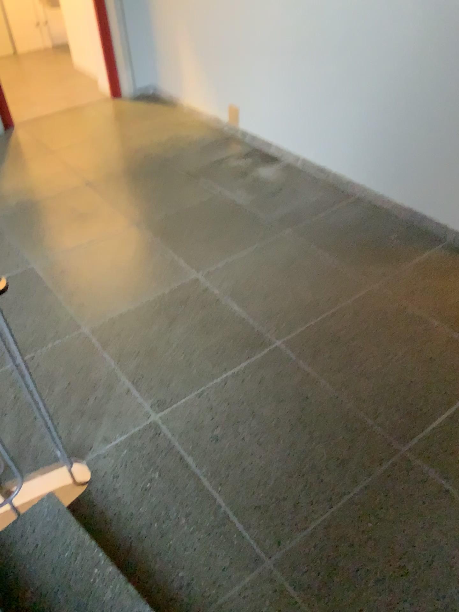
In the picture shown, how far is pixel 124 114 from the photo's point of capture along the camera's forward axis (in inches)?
186

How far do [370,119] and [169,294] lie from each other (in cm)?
161

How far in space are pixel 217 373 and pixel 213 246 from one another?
3.26ft

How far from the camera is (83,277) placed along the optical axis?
2.86 metres

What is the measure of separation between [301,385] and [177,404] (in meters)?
0.54

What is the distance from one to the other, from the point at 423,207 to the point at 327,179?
750 mm

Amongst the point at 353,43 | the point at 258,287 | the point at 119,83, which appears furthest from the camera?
the point at 119,83

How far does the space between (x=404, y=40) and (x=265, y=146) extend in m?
1.43

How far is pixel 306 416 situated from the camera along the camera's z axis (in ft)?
6.84

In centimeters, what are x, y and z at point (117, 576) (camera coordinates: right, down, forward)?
(-34, 83, 153)

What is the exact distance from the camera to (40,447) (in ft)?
6.86

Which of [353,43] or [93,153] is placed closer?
[353,43]

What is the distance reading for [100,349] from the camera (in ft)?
7.95

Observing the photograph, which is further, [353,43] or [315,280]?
[353,43]

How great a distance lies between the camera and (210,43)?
4016mm

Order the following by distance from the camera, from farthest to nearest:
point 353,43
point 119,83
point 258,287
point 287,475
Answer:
point 119,83, point 353,43, point 258,287, point 287,475

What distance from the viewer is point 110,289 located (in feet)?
9.09

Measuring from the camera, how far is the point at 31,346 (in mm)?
2420

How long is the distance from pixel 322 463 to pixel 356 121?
2162mm

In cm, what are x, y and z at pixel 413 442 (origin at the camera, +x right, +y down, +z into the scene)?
(71, 55, 196)

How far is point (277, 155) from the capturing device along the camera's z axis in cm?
385

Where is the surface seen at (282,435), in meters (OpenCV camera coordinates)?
(0.21, 0.54, 2.02)
